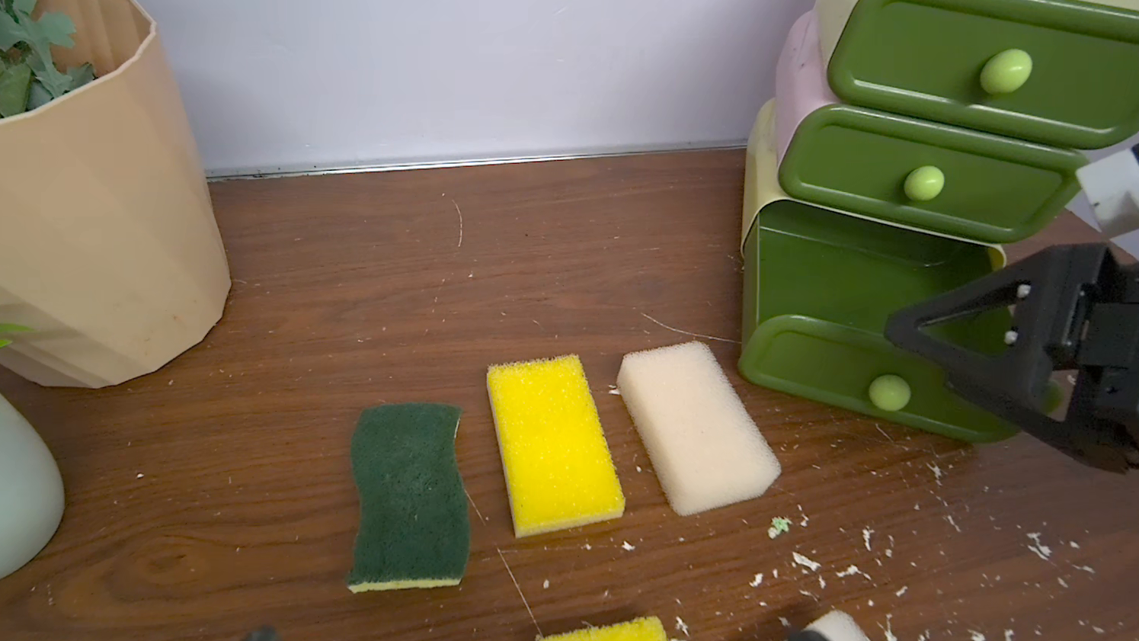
Prompt: what depth is the yellow sponge at (561, 477) at
Give it in inches. Answer in JSON.
Response: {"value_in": 12.8}

Prompt: Say the depth of the pale sponge at (713, 458). Give it in inches. Answer in JSON.
Response: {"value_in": 13.3}

Prompt: gripper aperture needed for the yellow sponge at (561, 477) (inches)? Answer in JSON.
Response: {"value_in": 2.7}

Prompt: Looking at the picture, what's the actual width of the pale sponge at (713, 458) (inches)? Answer in JSON.
Response: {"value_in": 3.0}

Prompt: Could you tell me how far apart the yellow sponge at (561, 477) and the pale sponge at (713, 458) really are (inches)? Answer in JSON.
Response: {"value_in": 4.0}

